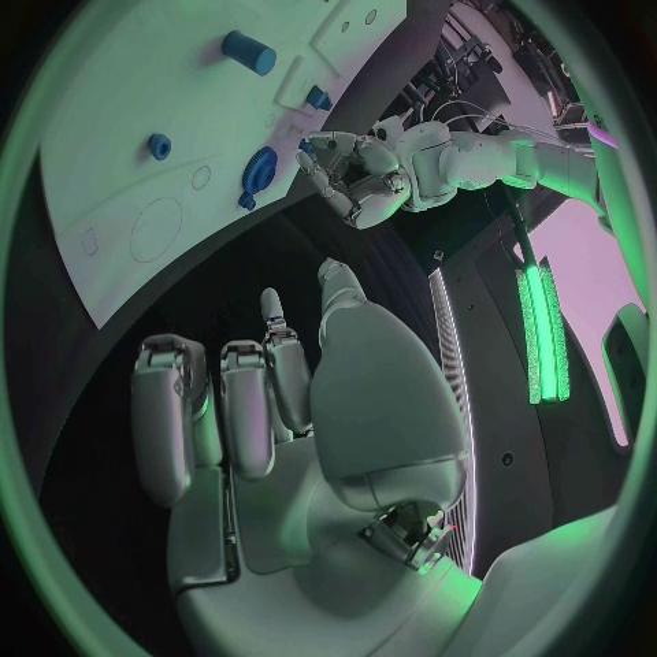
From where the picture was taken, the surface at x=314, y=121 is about 25.8 cm away.
